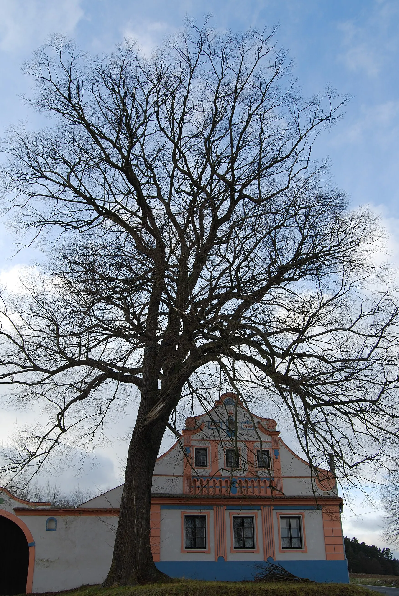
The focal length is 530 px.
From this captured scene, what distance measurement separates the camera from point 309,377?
1076 centimetres

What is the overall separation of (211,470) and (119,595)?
11.2 m

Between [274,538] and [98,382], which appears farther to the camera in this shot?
[274,538]

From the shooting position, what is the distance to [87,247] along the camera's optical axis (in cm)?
1179

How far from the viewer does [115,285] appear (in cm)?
1137

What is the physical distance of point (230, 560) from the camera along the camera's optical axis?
19721 millimetres

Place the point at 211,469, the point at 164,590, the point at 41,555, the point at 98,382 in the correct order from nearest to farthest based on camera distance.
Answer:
the point at 164,590 < the point at 98,382 < the point at 41,555 < the point at 211,469

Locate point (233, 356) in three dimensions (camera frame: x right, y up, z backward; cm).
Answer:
(67, -117, -1060)

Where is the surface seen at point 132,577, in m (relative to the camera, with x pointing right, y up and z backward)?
(-1.50, -6.26, -11.61)

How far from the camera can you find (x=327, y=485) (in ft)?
70.4

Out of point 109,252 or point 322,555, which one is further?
point 322,555

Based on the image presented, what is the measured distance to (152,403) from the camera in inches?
520

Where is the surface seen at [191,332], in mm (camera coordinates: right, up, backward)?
(-168, -738, -11155)

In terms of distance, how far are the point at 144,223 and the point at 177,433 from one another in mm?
5688

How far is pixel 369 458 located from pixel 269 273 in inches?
176

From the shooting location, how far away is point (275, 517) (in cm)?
2070

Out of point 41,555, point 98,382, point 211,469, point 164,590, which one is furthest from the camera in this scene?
point 211,469

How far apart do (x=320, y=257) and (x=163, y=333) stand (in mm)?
4131

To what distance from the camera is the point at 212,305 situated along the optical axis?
12.5 meters

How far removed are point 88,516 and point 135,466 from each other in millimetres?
7361

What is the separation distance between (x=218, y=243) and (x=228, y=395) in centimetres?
358

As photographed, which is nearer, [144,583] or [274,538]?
[144,583]

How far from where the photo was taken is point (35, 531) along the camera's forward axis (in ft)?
59.3
